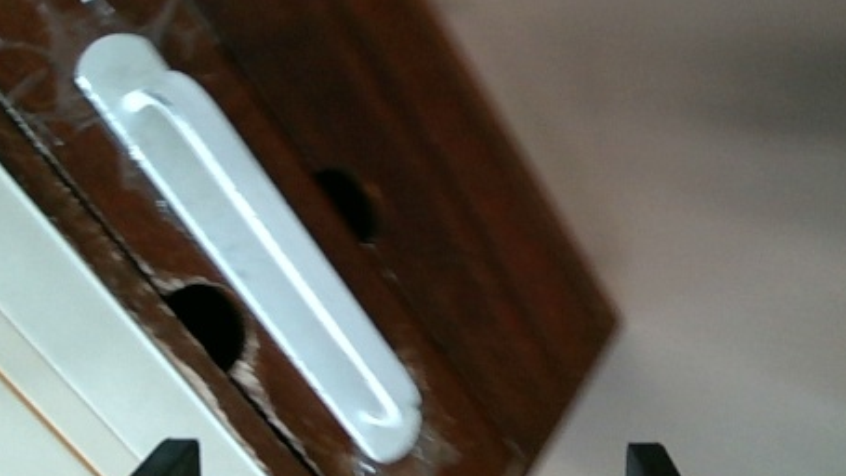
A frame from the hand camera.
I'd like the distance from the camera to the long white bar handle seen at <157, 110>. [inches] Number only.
10.3
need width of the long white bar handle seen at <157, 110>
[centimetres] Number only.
3.6
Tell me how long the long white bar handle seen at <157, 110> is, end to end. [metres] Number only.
0.203
